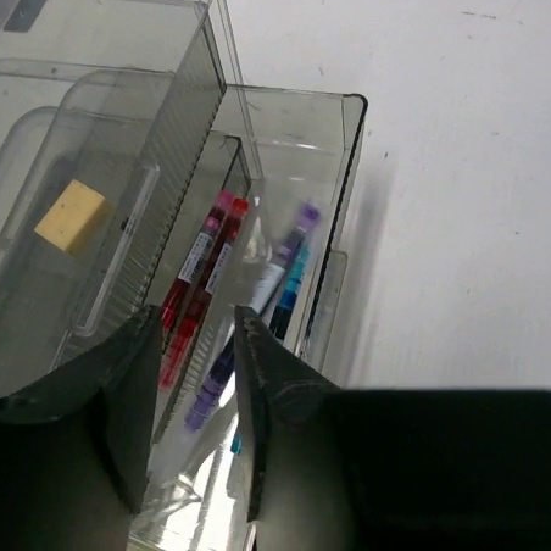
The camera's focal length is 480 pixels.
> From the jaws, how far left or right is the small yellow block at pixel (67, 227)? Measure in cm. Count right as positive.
-6.6
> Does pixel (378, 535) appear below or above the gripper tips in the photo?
below
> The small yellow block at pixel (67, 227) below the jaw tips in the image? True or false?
false
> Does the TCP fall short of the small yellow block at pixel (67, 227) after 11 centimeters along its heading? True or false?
false
